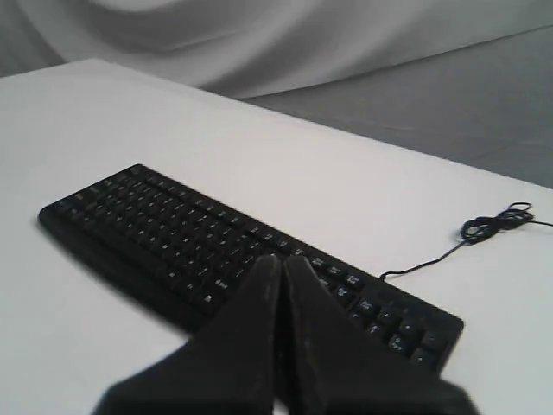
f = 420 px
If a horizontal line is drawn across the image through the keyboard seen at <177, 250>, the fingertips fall below it.
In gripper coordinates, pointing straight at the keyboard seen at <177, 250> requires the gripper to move down.
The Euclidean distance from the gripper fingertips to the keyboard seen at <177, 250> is 0.325 m.
